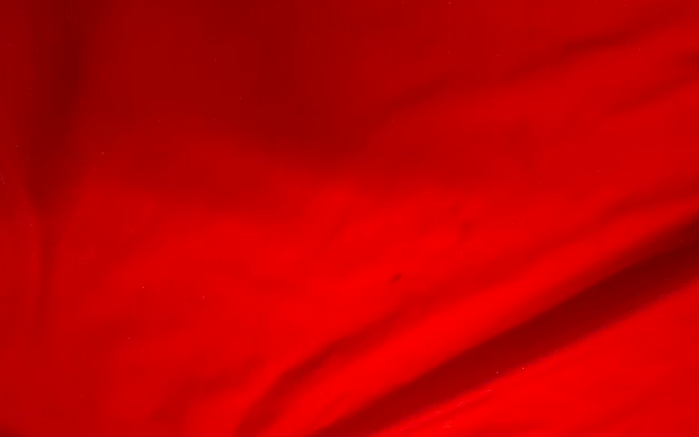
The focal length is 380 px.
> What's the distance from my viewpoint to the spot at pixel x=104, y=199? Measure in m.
0.155 m
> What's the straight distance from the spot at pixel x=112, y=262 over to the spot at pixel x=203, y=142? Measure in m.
0.059 m
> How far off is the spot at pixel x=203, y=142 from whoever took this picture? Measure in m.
0.152 m
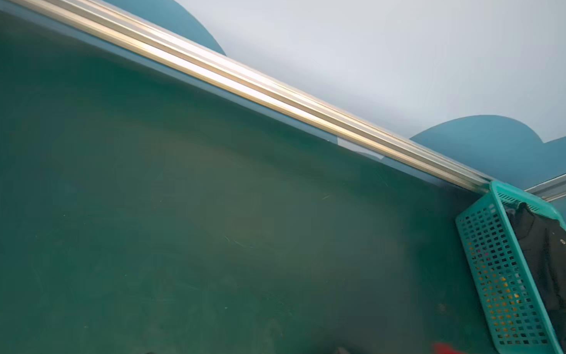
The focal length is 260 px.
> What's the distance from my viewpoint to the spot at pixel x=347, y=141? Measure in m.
0.581 m
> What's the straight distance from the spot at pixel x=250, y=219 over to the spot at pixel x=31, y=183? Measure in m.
0.280 m
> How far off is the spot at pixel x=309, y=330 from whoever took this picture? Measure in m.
0.358 m
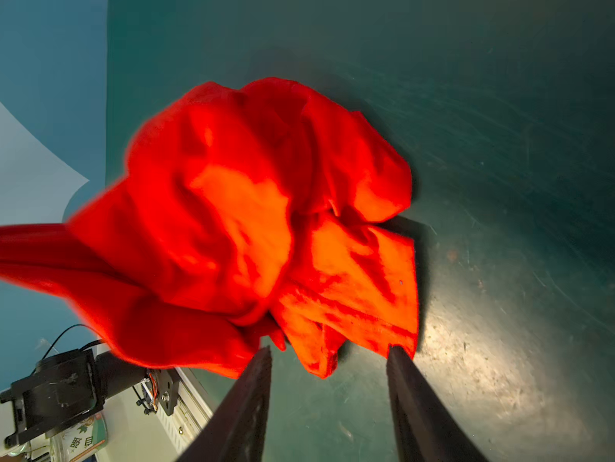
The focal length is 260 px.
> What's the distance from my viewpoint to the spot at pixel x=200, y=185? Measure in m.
0.150 m
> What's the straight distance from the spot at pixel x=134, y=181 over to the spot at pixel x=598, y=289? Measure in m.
0.240 m
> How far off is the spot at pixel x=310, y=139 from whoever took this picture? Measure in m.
0.152 m
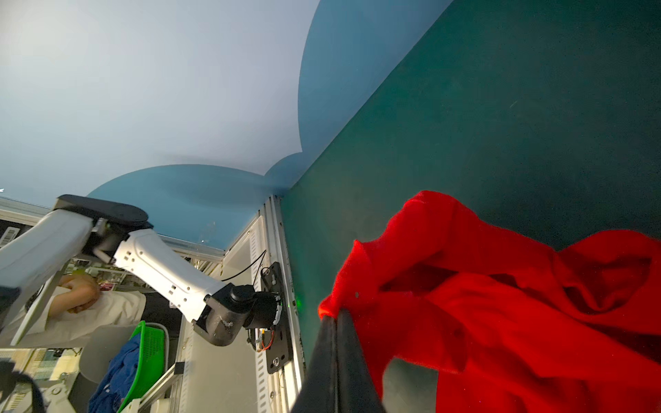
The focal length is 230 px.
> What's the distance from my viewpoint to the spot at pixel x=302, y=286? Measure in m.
0.485 m
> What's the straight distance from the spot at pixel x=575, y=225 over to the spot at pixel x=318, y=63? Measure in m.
0.485 m
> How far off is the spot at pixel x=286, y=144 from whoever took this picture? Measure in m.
0.616 m
